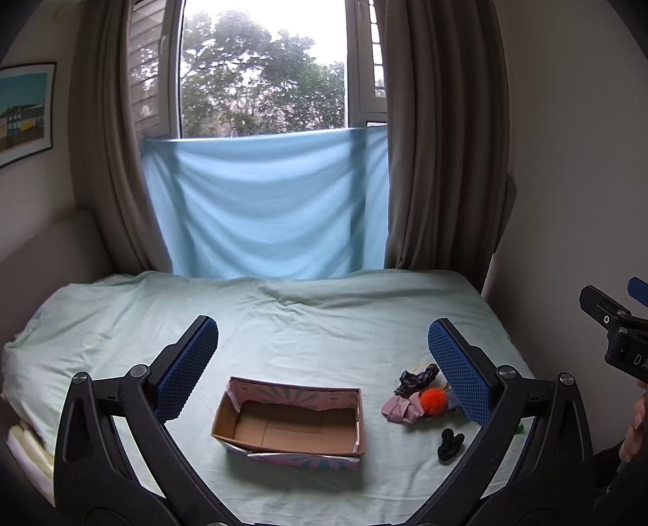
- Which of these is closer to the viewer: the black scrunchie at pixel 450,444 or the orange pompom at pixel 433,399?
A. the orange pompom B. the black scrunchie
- B
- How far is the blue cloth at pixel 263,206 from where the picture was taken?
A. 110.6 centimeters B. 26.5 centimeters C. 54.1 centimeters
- A
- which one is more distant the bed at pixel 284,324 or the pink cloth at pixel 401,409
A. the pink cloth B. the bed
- B
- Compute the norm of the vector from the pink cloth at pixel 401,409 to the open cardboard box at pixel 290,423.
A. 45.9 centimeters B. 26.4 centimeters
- B
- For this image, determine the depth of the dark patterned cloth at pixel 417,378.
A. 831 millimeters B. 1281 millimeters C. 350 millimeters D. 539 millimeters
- D
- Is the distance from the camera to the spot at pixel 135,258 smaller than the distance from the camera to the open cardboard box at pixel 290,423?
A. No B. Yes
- A
